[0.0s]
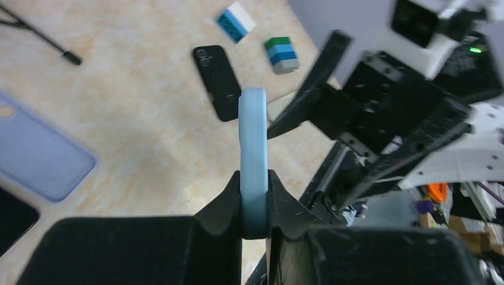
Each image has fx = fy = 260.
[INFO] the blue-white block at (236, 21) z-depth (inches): 20.9
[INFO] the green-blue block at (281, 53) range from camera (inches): 23.4
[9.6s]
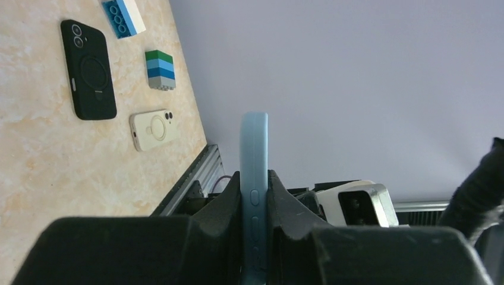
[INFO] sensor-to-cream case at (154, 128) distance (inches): 22.0
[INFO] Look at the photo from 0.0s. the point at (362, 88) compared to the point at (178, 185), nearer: point at (362, 88)
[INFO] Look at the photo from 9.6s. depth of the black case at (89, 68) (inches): 15.9
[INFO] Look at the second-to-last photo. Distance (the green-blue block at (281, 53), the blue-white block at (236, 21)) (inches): 5.0
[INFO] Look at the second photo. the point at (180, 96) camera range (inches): 27.9
